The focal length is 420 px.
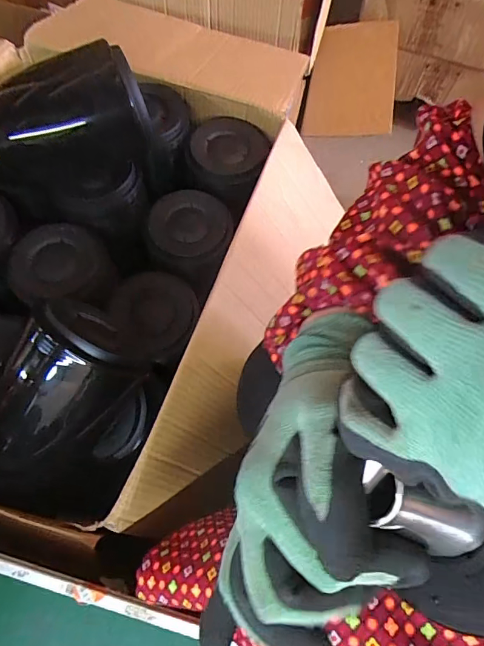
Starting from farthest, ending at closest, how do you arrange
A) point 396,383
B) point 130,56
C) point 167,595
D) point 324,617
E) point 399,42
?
1. point 399,42
2. point 130,56
3. point 167,595
4. point 324,617
5. point 396,383

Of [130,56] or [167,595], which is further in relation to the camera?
[130,56]

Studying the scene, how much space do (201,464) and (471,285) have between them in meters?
0.423

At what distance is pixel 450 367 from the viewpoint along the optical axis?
13.4cm

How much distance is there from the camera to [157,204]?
59.1 centimetres

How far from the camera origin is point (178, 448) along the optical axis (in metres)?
0.459

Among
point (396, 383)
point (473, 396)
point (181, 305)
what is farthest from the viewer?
point (181, 305)

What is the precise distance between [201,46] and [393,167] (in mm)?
648

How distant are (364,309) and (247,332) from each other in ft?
1.042

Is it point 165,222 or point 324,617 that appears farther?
point 165,222

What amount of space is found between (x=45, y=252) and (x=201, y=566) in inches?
16.43

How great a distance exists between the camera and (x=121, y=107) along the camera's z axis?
0.491m

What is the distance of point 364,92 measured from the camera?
3.611 ft

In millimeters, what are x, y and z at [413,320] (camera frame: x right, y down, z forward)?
(59, -1, 146)

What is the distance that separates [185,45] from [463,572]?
0.880 meters

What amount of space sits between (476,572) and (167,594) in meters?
0.218

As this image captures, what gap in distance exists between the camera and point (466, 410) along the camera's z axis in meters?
0.129

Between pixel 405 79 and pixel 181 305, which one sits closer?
pixel 181 305

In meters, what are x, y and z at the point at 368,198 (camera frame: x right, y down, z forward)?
(0.091, -0.090, 0.303)

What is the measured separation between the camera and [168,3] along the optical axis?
87.3 cm

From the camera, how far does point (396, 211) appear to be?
0.856 ft

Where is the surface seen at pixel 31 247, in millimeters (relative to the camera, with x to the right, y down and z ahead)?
(-269, -97, 536)

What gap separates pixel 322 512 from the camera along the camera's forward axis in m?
0.160
